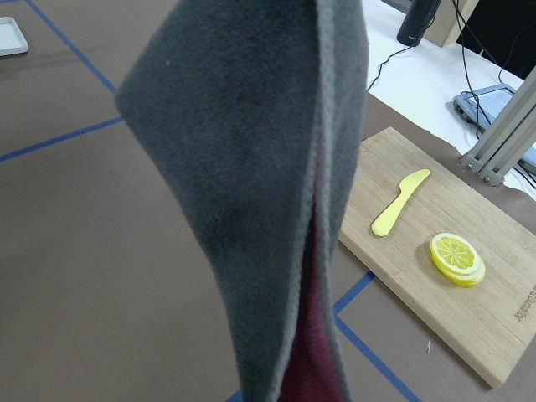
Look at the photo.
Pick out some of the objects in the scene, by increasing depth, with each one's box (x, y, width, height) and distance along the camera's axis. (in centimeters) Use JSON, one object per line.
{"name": "wooden cutting board", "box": [341, 128, 195, 259], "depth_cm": 42.9}
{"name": "lemon slice", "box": [430, 233, 56, 54], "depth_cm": 45.8}
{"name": "yellow knife", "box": [371, 169, 59, 68], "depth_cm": 49.1}
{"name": "white tray", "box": [0, 17, 28, 39], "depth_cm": 62.9}
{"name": "light blue device", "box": [453, 84, 83, 90], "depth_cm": 96.8}
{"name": "black cylinder", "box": [397, 0, 44, 47], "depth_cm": 110.4}

